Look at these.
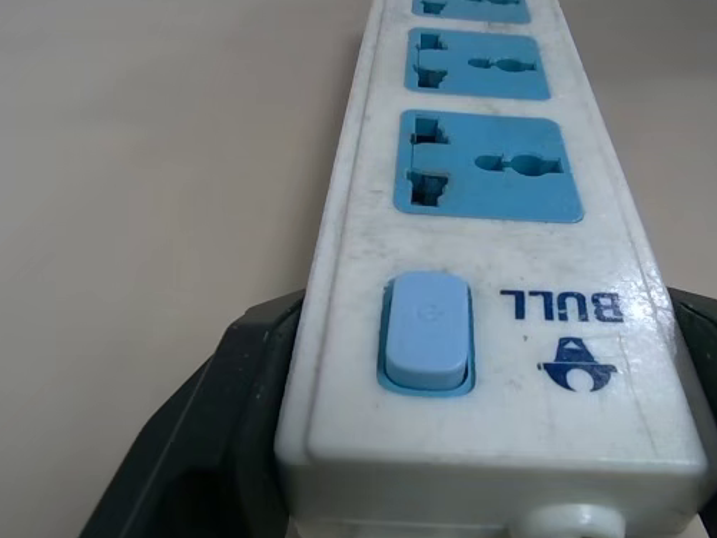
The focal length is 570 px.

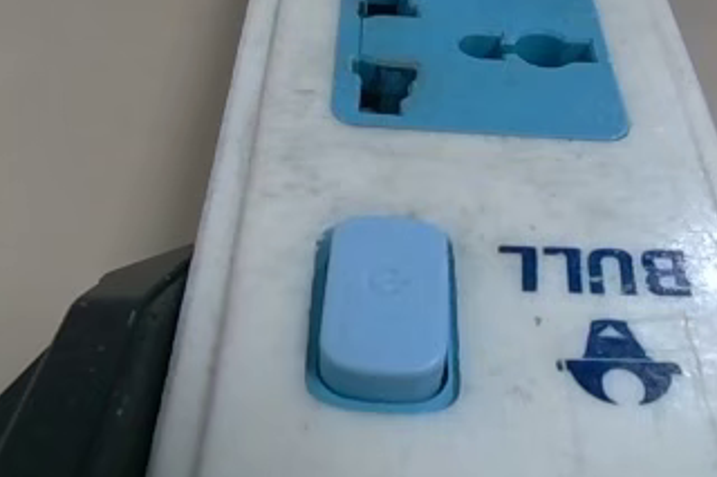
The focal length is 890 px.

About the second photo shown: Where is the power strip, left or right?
Right.
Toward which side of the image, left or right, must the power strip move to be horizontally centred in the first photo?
Left.
